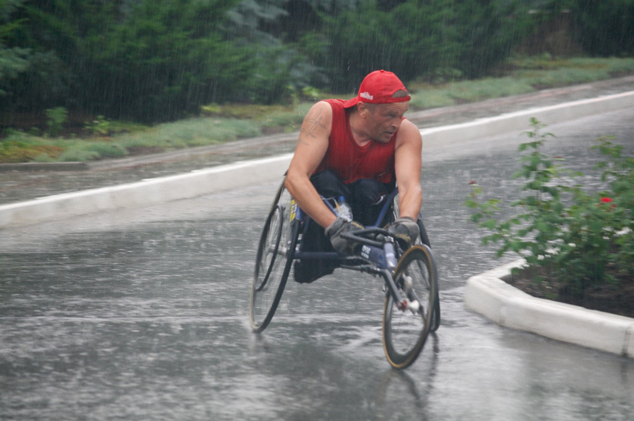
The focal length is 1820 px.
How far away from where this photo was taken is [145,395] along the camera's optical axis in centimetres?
856

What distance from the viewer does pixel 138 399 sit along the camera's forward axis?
8.43 m

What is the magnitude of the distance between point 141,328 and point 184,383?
6.57 ft

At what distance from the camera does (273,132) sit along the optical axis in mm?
29565

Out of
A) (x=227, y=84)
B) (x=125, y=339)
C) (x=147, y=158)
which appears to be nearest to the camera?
(x=125, y=339)

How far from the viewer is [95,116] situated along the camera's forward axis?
1218 inches

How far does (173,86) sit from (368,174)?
20.2 metres

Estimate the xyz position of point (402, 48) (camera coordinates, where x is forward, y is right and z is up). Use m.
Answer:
(38.13, 1.80, 3.39)

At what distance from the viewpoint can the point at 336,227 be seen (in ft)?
31.6

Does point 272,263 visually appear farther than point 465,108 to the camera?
No

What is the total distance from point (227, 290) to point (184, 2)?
17.8 m

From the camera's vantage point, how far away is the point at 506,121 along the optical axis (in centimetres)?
2930

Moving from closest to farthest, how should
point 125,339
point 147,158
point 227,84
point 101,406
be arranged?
point 101,406, point 125,339, point 147,158, point 227,84

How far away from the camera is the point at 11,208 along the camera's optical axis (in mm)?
17596

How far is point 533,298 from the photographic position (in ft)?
35.1

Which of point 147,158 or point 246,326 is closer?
point 246,326

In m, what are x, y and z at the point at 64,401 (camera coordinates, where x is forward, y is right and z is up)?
(8.41, -1.16, -0.88)

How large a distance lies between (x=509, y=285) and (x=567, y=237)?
0.52 meters

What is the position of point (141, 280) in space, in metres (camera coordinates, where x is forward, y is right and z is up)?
(13.27, -1.28, -0.51)

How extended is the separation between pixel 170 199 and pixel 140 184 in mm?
519

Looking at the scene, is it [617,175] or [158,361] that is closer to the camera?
[158,361]

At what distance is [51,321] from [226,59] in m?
20.5

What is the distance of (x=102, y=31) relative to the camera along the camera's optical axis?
29.2m
